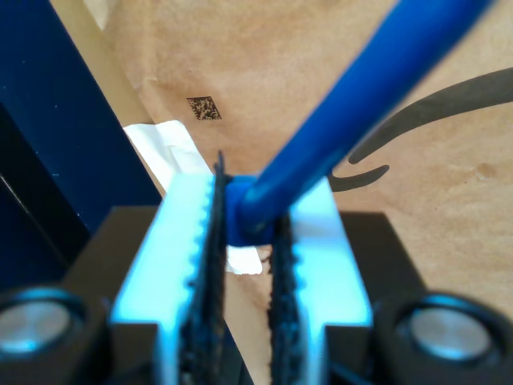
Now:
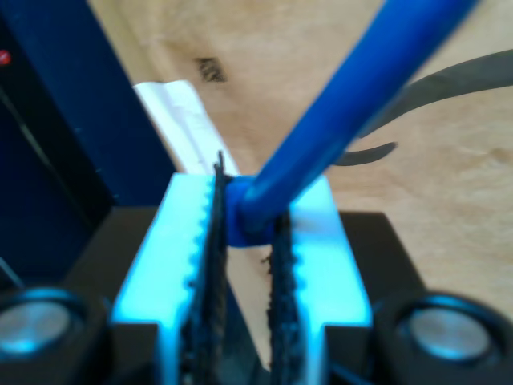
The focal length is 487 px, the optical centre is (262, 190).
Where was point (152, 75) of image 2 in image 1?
[143, 117]
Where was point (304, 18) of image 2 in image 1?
[299, 54]
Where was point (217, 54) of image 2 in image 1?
[212, 92]
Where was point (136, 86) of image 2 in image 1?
[126, 128]
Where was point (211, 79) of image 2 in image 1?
[204, 117]
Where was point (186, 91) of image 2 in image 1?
[178, 130]
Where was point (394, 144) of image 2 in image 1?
[386, 167]
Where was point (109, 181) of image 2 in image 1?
[89, 224]
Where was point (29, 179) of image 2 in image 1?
[7, 231]
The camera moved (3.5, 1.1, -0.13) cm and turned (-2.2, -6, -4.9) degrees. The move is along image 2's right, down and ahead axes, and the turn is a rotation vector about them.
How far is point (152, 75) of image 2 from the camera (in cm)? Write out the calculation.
Match in image 1: (143, 117)
Lens distortion: small
Corrected for the turn = (143, 117) rotated by (2.2, 6, 4.9) degrees = (203, 92)
Shift in x = 203 − 152 = 51 px
Pixels from centre = 203 − 262 = -59 px
Depth = (focal length × move right − pixels from centre × move ahead) / shift = (487 × 3.5 − (-59) × (-0.13)) / 51 = (1704.5 − 7.67) / 51 = 1696.83 / 51 = 33.3 cm
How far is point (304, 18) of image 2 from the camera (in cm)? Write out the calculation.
Match in image 1: (299, 54)
Lens distortion: small
Corrected for the turn = (299, 54) rotated by (2.2, 6, 4.9) degrees = (364, 37)
Shift in x = 364 − 304 = 60 px
Pixels from centre = 364 − 262 = 102 px
Depth = (focal length × move right − pixels from centre × move ahead) / shift = (487 × 3.5 − 102 × (-0.13)) / 60 = (1704.5 − (-13.26)) / 60 = 1717.76 / 60 = 28.6 cm
